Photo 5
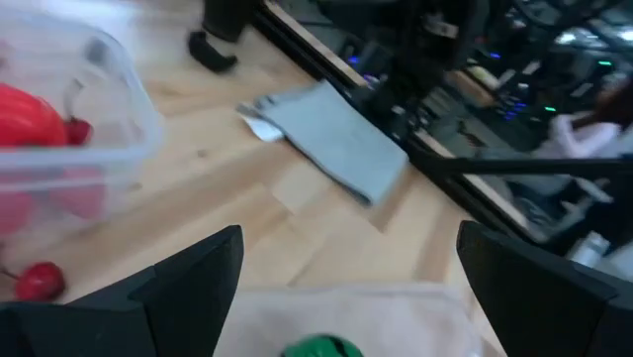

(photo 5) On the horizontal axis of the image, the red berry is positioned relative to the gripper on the left.
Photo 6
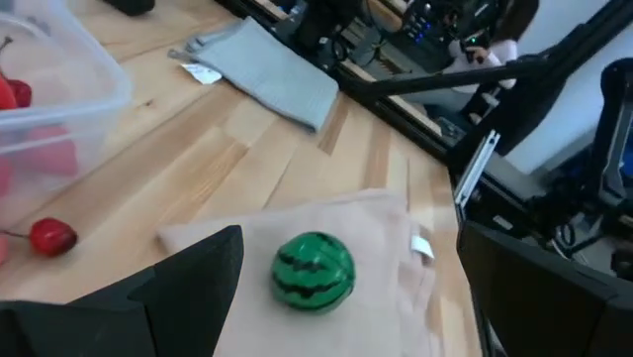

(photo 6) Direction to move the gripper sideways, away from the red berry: right.
